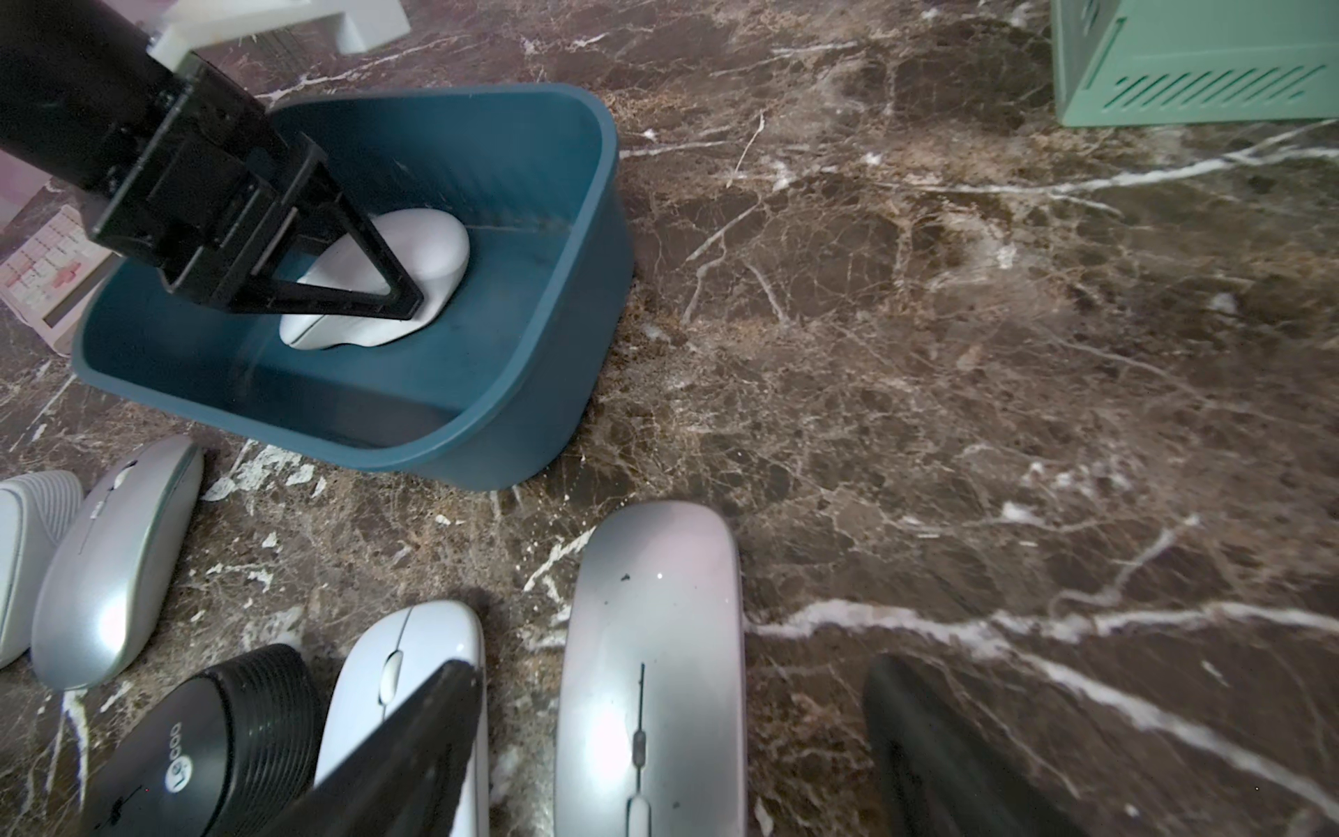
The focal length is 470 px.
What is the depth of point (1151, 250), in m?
0.179
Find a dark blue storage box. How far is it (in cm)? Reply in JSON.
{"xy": [448, 393], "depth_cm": 23.0}
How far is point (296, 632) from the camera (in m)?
0.201
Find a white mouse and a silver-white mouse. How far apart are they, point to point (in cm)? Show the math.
White mouse: at (425, 236), depth ≈ 25.0 cm
Silver-white mouse: at (648, 774), depth ≈ 13.0 cm
Offset in the image plane ≈ 22.1 cm
Depth offset = 25.0 - 13.0 = 12.0 cm
Total distance = √(offset in the image plane² + depth offset²) = √(22.1² + 12.0²) = 25.1 cm
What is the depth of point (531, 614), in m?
0.180
